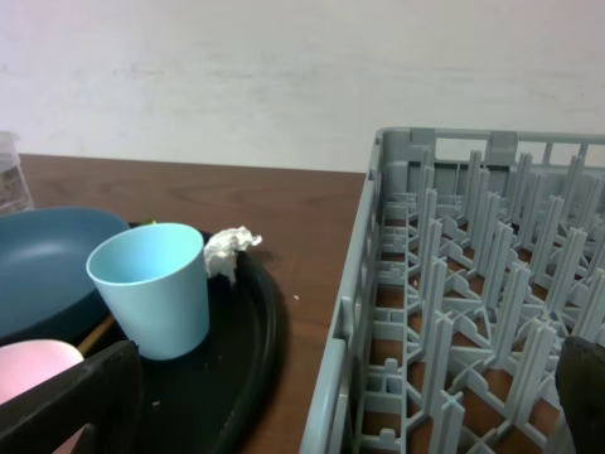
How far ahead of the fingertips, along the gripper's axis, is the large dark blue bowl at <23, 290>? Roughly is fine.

24 centimetres.

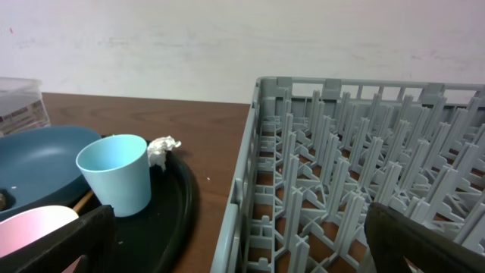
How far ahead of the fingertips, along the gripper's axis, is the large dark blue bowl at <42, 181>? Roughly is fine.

23 centimetres.

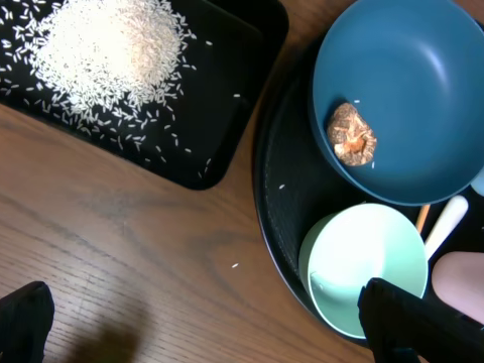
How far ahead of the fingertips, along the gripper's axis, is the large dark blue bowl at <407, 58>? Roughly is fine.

30 centimetres.

